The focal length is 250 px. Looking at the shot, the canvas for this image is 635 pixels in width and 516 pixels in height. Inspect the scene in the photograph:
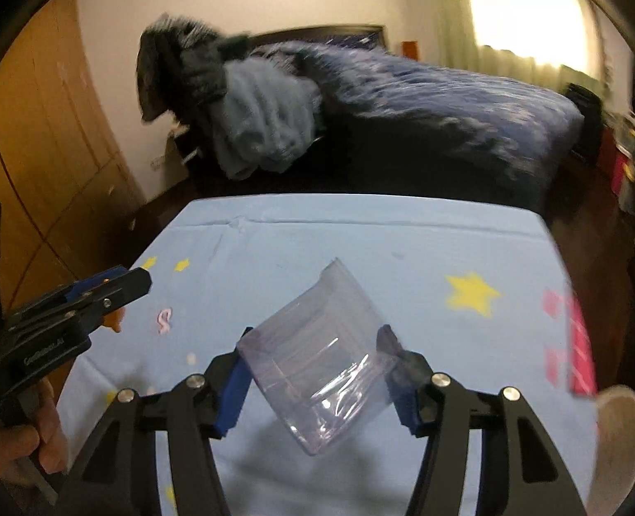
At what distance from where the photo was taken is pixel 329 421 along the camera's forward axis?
0.075m

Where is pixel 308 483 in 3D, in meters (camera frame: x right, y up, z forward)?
(-0.006, -0.142, 0.112)

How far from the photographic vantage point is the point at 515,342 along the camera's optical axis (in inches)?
5.77

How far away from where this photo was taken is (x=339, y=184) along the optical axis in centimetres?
86.5

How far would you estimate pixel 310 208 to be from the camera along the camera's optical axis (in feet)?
1.069

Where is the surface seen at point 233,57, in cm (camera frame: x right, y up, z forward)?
(-25.3, 60.6, 55.6)

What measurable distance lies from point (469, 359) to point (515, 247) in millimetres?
148

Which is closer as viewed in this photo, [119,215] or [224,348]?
[224,348]

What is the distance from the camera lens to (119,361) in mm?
202

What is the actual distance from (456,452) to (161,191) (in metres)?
2.307

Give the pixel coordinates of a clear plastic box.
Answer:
(318,359)

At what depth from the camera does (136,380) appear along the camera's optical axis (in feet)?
0.601

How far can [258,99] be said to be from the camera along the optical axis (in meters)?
0.555

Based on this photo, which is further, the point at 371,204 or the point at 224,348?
the point at 371,204

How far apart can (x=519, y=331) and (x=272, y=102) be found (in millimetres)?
686

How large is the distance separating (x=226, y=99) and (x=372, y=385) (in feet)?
2.220

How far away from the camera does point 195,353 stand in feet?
0.655

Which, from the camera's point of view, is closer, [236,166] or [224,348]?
[224,348]
